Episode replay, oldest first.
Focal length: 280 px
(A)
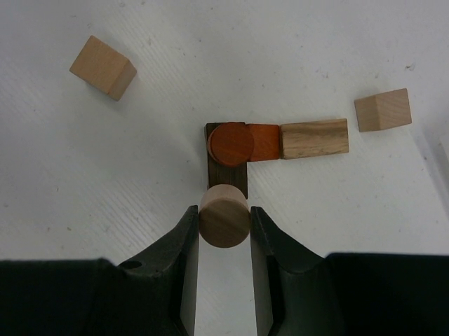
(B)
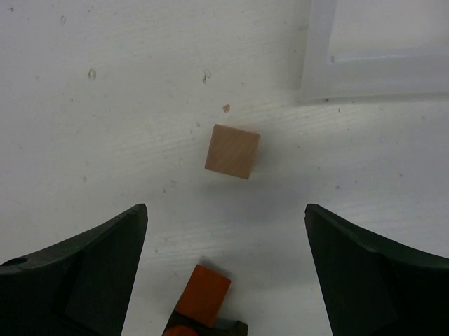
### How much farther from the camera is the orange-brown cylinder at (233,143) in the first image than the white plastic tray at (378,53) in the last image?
34 mm

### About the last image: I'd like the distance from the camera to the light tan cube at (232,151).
About 176 mm

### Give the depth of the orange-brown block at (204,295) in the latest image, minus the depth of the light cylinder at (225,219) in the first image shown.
60 mm

